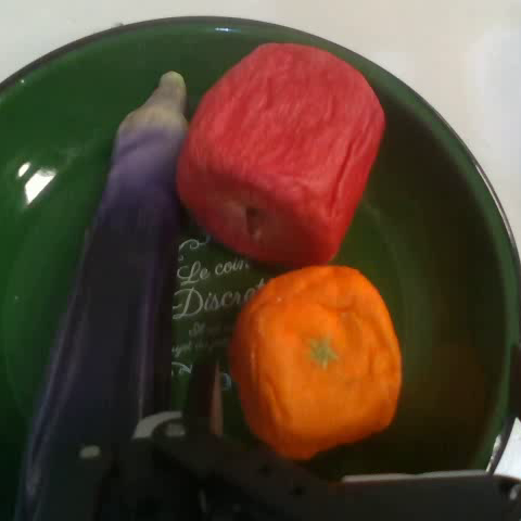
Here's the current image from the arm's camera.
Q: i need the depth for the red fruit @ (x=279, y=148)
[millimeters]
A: Roughly 208 mm.
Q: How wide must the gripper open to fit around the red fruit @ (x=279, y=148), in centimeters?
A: Maybe 6.2 cm.
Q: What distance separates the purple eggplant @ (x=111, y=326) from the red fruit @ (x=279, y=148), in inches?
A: Straight line: 3.1 in.
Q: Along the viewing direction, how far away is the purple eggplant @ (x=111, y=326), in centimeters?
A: It's 20.9 cm away.
